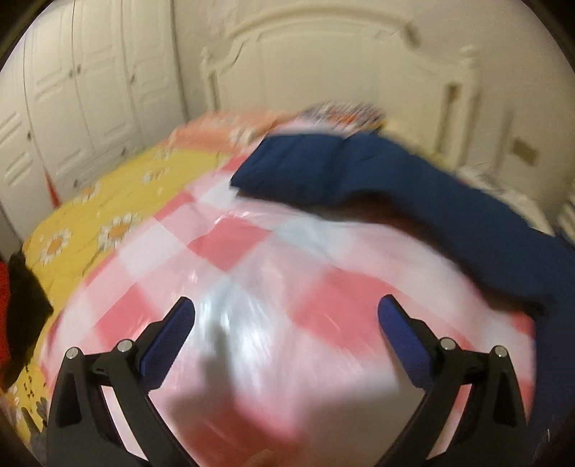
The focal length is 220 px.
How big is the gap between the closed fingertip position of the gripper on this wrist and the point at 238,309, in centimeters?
3.2

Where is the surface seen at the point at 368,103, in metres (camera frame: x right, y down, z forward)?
(0.369, -0.610, 0.838)

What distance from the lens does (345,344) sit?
114 mm

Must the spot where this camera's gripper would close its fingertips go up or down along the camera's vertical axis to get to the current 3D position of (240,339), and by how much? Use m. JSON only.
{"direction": "down", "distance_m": 0.025}

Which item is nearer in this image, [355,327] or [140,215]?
[355,327]

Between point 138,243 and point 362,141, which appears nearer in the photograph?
point 138,243

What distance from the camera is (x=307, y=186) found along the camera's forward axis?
0.661 ft

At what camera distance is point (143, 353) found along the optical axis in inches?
2.37

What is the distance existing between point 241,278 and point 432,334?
11.9cm

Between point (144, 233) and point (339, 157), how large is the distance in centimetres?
21.5

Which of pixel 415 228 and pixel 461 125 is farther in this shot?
pixel 461 125

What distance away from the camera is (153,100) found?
1.253 meters

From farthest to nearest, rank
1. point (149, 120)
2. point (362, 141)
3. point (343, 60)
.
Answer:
point (149, 120), point (343, 60), point (362, 141)

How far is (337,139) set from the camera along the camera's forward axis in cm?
24.0

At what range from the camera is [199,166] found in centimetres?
81.9

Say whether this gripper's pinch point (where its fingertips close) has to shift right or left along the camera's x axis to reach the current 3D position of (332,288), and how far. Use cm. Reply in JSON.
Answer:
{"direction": "right", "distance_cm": 2.9}

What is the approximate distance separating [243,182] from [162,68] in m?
1.827

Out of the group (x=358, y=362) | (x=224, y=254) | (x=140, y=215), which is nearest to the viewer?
(x=358, y=362)

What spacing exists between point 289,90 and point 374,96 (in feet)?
1.455

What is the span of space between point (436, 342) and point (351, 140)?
22.8cm

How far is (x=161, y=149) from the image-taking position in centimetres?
107.2

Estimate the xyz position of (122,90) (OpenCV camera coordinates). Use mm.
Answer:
(-1180, -1049, 995)

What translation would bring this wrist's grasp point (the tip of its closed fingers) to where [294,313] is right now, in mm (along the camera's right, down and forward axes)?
(4, 11, -2)

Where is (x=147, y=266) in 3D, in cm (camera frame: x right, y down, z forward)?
(-11.7, 2.4, 15.8)

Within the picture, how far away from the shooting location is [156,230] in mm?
195

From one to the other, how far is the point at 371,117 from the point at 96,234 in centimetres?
106.4

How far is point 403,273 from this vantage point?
0.146 metres
